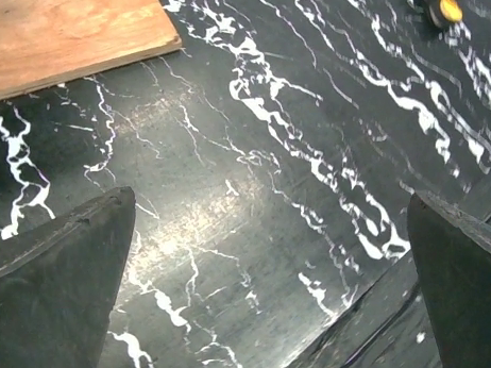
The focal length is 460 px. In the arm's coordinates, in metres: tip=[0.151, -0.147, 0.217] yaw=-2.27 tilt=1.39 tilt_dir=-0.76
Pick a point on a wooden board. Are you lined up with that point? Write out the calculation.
Wooden board: pixel (56, 16)
Spot straight below the gripper: (181, 304)
Error right in the image ≈ -0.130 m
Error up in the image ≈ 0.226 m
Image right, in the arm's axes = (cos(yaw), sin(yaw)) = (cos(-2.27), sin(-2.27)) = (-0.644, -0.765)
Image up, in the arm's axes = (-sin(yaw), cos(yaw)) = (0.765, -0.644)
Move = error right × image right + error up × image up = -0.130 × (-0.644, -0.765) + 0.226 × (0.765, -0.644) = (0.257, -0.046) m
New position = tip + move = (0.151, -0.147) + (0.257, -0.046) = (0.408, -0.193) m
Distance to move = √(0.257² + (-0.046)²) = 0.261 m
Lined up (within 0.02 m)? 0.261 ≥ 0.02, so no
